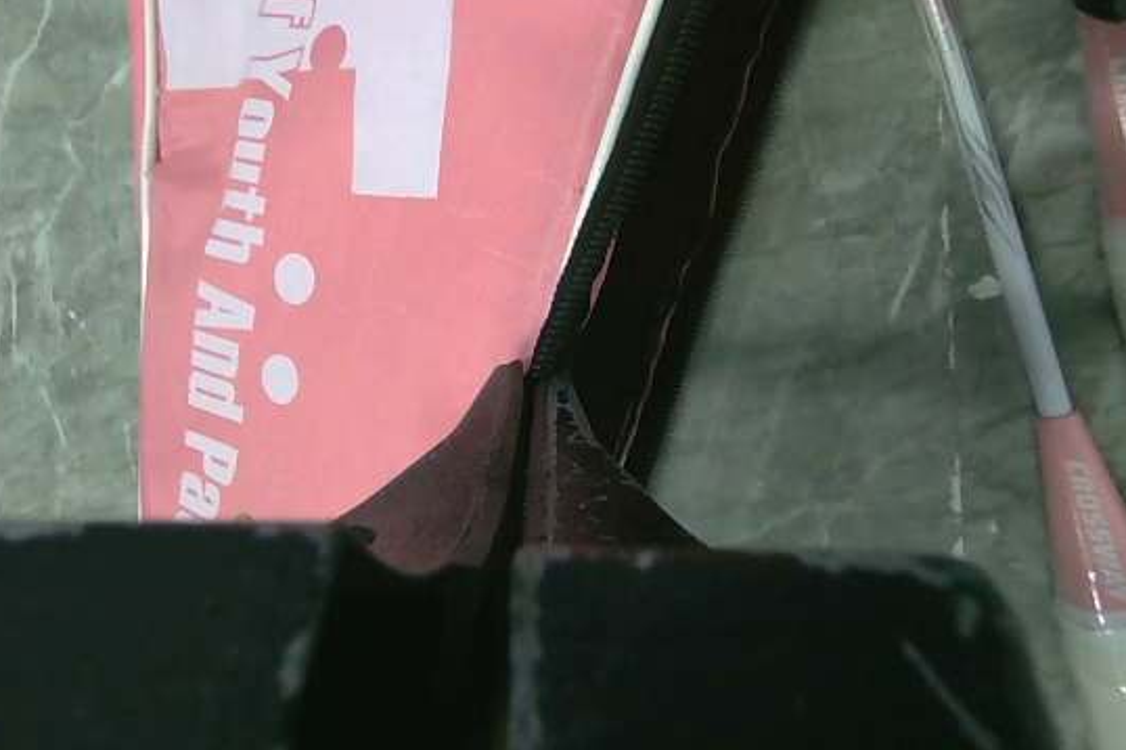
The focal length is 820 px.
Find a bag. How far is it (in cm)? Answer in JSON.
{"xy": [459, 32], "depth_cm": 17.7}
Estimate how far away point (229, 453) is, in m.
0.20
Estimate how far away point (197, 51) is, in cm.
21.6
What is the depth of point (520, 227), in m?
0.17
